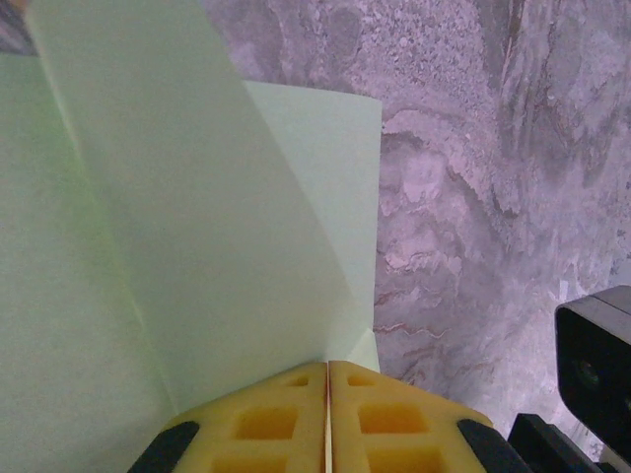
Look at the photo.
Give the range difference of point (545, 287) relative to point (524, 56).
Answer:
3.4 inches
What's the range from the camera to point (303, 283)?
Answer:
3.3 inches
What distance is point (178, 373) from the camera at?
Answer:
2.7 inches
Estimate depth: point (282, 246).
Answer:
3.0 inches
How far from the camera would you say point (292, 293) is?
Answer:
3.2 inches
